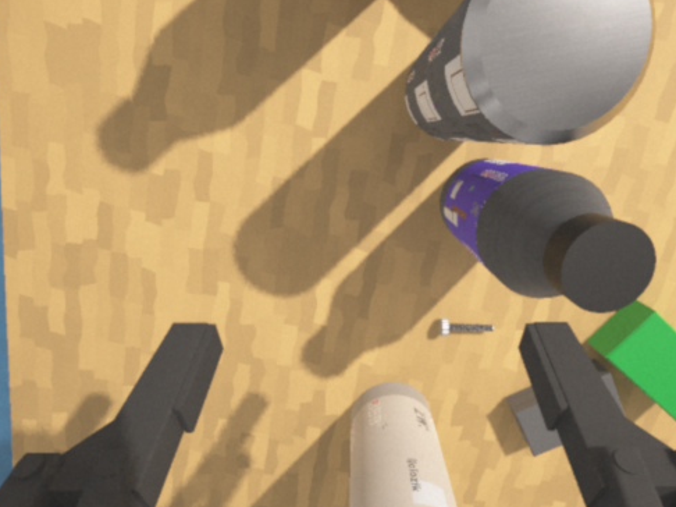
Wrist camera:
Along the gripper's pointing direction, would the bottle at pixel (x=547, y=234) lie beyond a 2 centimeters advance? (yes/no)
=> Yes.
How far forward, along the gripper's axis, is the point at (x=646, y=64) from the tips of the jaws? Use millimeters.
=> 43
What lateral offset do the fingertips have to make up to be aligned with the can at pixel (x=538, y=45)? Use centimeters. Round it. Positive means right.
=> 4
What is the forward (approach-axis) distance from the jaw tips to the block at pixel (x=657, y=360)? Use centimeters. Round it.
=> 9
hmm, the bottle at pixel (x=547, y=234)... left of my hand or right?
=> right
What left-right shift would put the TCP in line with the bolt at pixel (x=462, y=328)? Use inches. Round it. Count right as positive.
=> 2
